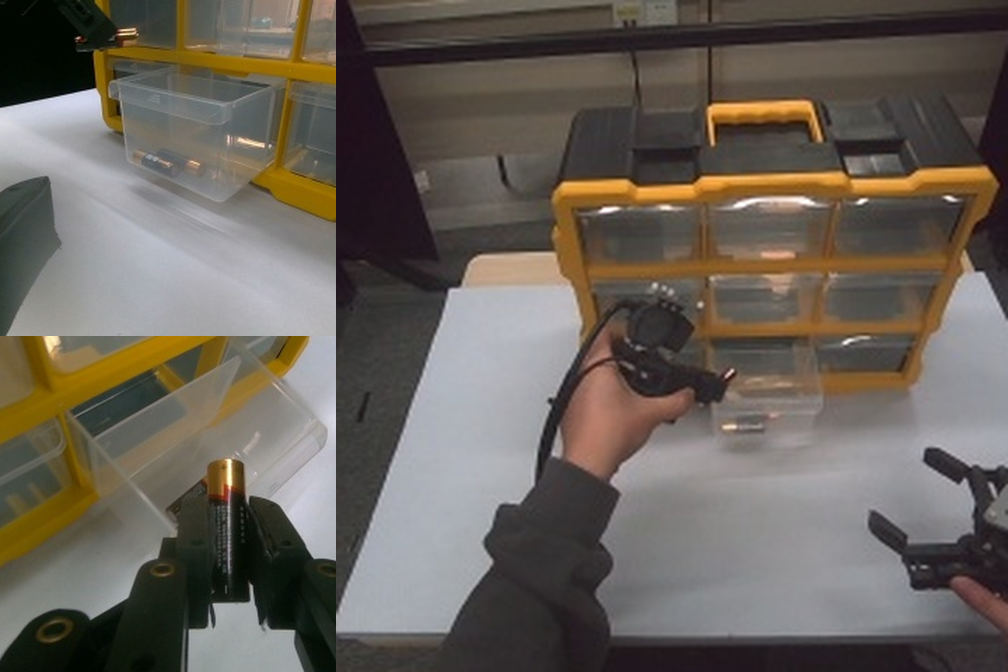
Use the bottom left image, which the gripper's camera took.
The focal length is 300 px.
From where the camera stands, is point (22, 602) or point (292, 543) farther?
point (22, 602)

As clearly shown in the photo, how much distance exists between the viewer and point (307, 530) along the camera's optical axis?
0.262 m

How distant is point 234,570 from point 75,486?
0.163 metres

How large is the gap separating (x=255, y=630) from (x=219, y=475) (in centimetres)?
17.9

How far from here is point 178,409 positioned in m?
0.192

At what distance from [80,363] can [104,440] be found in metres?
0.037

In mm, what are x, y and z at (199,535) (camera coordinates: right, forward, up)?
(8, 77, -8)

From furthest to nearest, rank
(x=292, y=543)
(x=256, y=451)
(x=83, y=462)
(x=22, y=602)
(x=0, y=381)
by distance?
(x=256, y=451)
(x=22, y=602)
(x=83, y=462)
(x=0, y=381)
(x=292, y=543)

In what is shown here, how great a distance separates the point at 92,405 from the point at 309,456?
0.183m

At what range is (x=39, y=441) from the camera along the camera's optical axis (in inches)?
5.85

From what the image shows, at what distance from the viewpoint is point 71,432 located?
0.515ft

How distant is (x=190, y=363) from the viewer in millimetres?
235

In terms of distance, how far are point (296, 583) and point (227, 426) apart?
0.242m

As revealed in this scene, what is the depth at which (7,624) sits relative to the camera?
0.678 ft

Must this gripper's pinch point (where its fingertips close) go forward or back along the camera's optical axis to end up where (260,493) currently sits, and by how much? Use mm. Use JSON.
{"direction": "forward", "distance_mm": 40}

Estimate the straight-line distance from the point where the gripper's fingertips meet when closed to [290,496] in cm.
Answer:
18.6

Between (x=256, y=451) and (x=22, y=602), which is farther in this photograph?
(x=256, y=451)

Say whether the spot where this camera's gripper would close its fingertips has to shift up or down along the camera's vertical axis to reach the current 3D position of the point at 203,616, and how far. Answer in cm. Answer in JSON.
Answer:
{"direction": "down", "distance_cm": 2.1}

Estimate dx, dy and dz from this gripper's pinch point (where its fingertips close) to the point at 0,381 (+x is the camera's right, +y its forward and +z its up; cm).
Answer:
(-8.5, 1.1, 5.5)

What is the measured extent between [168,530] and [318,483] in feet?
0.684

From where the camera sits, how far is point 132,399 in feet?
0.896

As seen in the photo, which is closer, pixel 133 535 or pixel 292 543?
pixel 292 543

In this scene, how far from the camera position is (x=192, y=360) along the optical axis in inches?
9.15

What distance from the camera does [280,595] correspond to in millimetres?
72

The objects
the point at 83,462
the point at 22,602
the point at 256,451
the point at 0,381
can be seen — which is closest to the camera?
the point at 0,381

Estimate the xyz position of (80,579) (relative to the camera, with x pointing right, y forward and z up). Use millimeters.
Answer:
(-61, 223, -53)

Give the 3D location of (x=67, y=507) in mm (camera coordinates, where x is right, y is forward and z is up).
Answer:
(-68, 216, -2)
